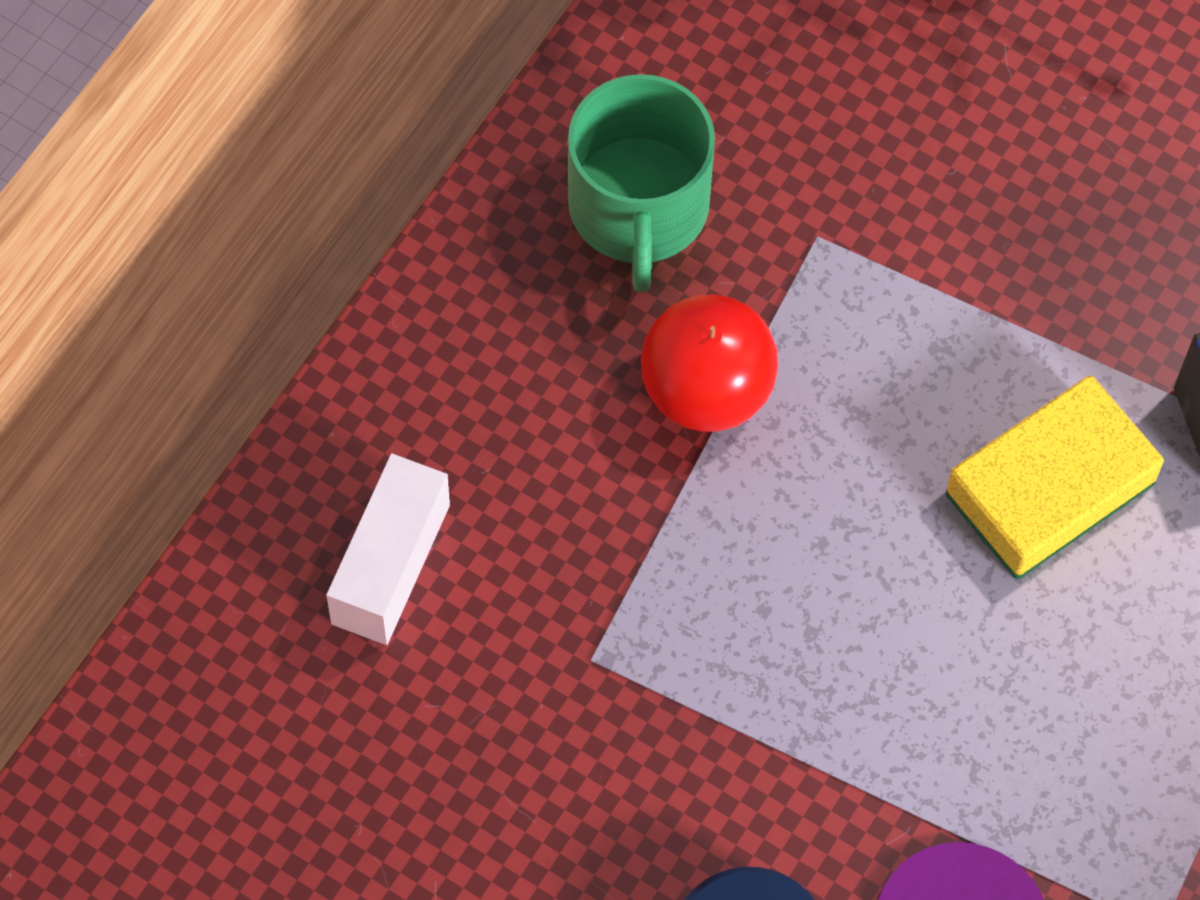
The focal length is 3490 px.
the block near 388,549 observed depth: 193 centimetres
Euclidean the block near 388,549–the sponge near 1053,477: 38 centimetres
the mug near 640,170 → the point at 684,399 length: 18 centimetres
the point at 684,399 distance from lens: 196 centimetres
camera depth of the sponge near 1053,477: 196 centimetres
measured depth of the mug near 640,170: 207 centimetres
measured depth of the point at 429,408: 201 centimetres
